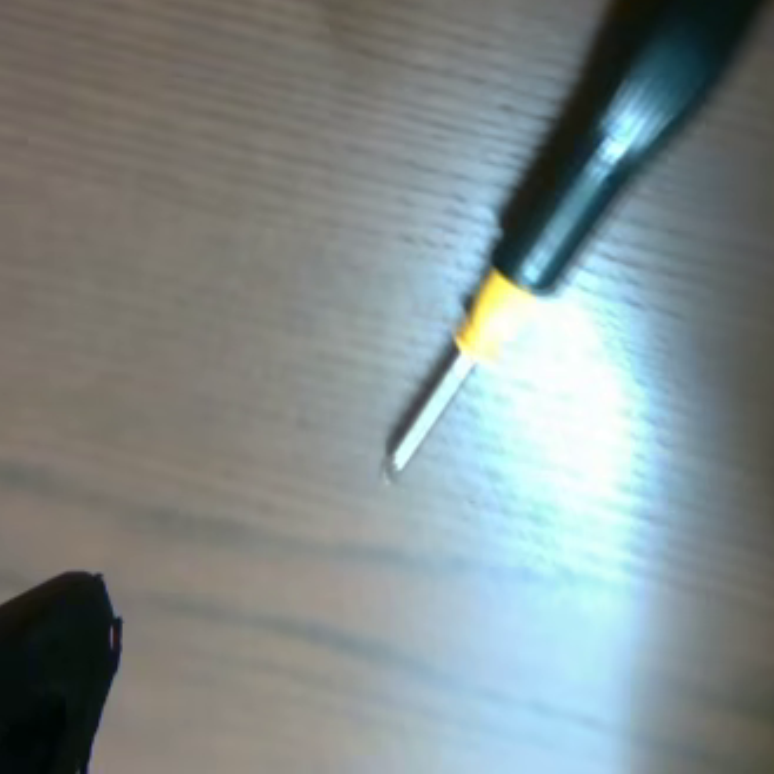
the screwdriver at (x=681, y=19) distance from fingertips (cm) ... 10.1
